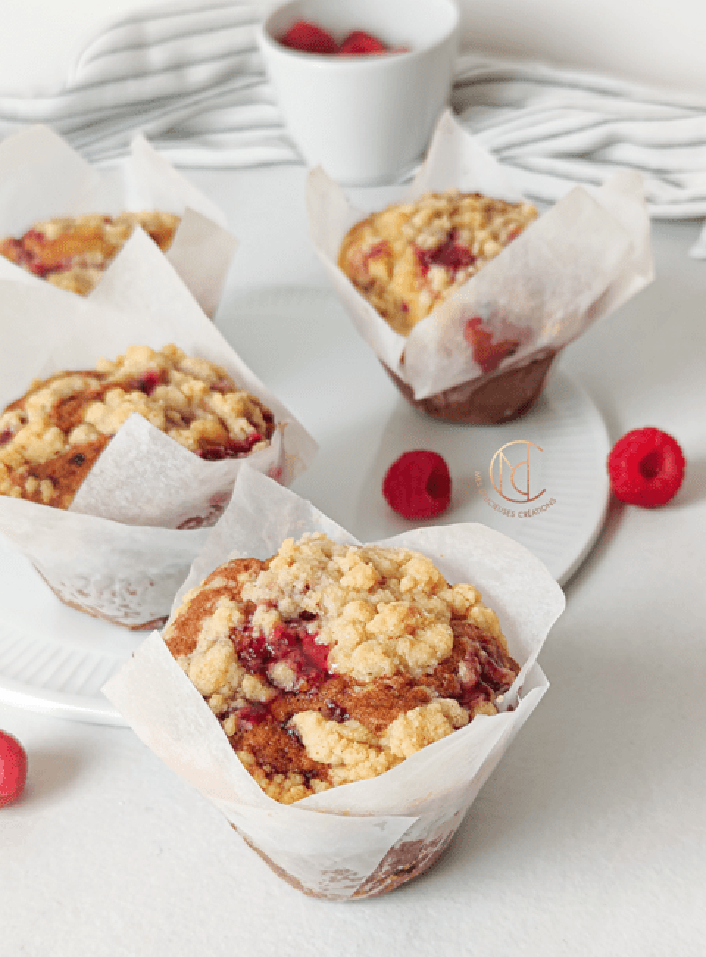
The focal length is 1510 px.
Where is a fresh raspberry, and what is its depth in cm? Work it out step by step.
Location: (646, 467)
Edge pixels: (642, 507), (652, 429)
Apparent span = sqrt((652 - 642)^2 + (507 - 429)^2) = 79 px
Real span ≈ 2.4 cm
Distance = focal length * real span / apparent span = 1510 * 2.4 / 79 = 45.9 cm
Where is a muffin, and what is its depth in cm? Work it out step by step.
Location: (337, 661)
Edge pixels: (175, 658), (514, 661)
Apparent span = sqrt((514 - 175)^2 + (661 - 658)^2) = 339 px
Real span ≈ 7.8 cm
Distance = focal length * real span / apparent span = 1510 * 7.8 / 339 = 34.7 cm
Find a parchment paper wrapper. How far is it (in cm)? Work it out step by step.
Location: (377, 806)
Edge pixels: (209, 797), (553, 580)
Apparent span = sqrt((553 - 209)^2 + (797 - 580)^2) = 407 px
Real span ≈ 9.1 cm
Distance = focal length * real span / apparent span = 1510 * 9.1 / 407 = 33.8 cm
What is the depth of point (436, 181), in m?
0.54
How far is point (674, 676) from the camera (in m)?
0.42
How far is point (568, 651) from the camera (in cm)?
42.7
